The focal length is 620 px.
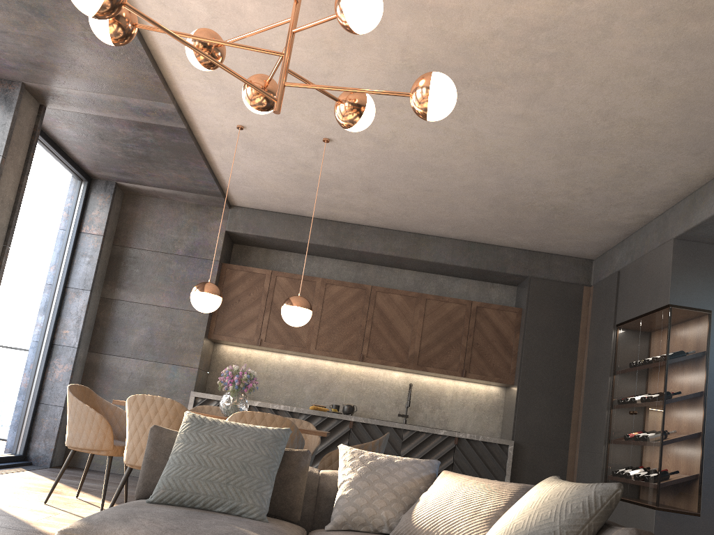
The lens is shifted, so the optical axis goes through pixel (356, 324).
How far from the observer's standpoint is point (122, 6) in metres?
2.05

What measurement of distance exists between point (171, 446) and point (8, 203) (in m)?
3.02

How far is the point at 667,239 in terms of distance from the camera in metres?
5.19

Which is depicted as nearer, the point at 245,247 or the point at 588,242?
the point at 588,242

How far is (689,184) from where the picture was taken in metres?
4.77

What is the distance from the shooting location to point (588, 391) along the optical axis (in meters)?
6.35

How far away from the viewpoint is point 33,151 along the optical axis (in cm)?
494

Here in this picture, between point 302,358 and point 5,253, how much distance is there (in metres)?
3.25

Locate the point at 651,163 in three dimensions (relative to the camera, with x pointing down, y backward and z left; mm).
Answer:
(-1181, -4527, -2166)

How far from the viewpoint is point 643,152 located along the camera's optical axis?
4.40 m

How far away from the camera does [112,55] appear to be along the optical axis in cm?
410

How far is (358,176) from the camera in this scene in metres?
5.57

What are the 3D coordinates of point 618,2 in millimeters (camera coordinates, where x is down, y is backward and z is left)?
(-1580, -3023, -1285)

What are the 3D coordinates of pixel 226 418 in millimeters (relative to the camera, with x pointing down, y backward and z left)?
(638, -4154, 877)

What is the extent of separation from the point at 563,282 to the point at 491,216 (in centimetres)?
135

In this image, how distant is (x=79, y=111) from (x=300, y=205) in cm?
230

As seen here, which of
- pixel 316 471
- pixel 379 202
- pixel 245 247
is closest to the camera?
pixel 316 471

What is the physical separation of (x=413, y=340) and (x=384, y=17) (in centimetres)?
390

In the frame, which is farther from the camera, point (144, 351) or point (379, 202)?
point (144, 351)

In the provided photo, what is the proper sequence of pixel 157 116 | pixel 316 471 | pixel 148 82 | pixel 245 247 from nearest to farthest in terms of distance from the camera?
pixel 316 471, pixel 148 82, pixel 157 116, pixel 245 247

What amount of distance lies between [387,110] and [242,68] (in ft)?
3.38

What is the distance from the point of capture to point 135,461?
148 inches

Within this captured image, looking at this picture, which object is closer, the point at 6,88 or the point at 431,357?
the point at 6,88
